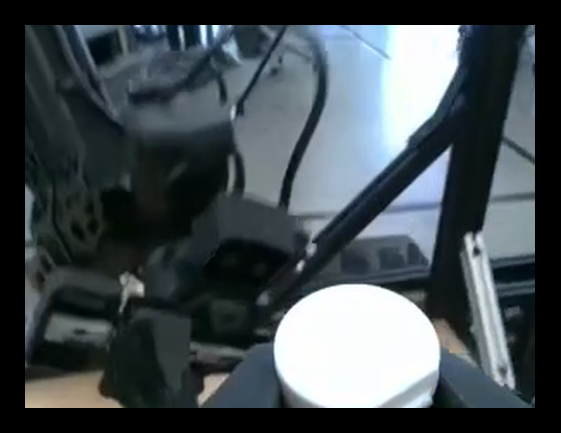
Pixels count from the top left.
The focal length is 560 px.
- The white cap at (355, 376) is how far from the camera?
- Approx. 8 cm
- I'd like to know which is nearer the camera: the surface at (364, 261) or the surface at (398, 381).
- The surface at (398, 381)
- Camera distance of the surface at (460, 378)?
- Approx. 9 cm
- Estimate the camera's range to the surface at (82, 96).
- Approx. 40 cm
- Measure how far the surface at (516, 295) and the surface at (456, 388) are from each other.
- Approx. 57 cm
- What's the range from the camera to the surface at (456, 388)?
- Approx. 8 cm
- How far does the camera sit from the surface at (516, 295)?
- Approx. 60 cm
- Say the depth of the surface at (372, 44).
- Approx. 498 cm
